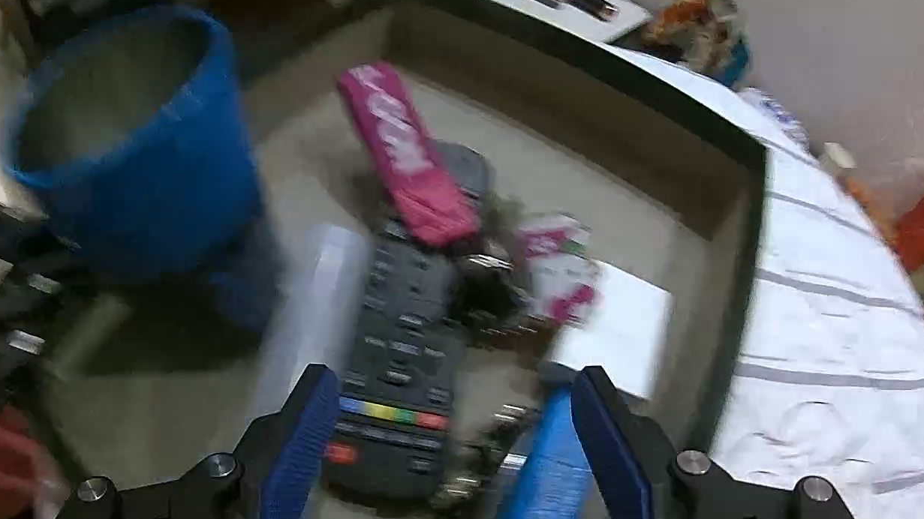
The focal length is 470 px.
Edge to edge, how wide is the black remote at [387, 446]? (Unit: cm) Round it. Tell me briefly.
Just about 4 centimeters.
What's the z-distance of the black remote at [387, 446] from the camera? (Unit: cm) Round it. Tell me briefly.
Roughly 14 centimeters.
